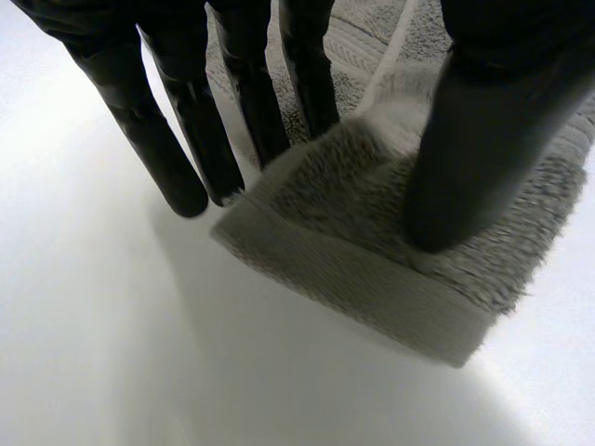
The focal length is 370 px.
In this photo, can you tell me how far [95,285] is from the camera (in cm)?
22.6

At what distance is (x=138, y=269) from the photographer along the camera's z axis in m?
0.228

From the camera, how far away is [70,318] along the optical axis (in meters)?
0.219

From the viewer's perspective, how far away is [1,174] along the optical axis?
265 millimetres

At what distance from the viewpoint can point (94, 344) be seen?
21.1 centimetres

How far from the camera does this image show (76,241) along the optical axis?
0.239 meters

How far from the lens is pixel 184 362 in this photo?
0.666 ft

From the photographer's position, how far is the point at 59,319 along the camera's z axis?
21.9 cm

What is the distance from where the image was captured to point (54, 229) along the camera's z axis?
244 mm
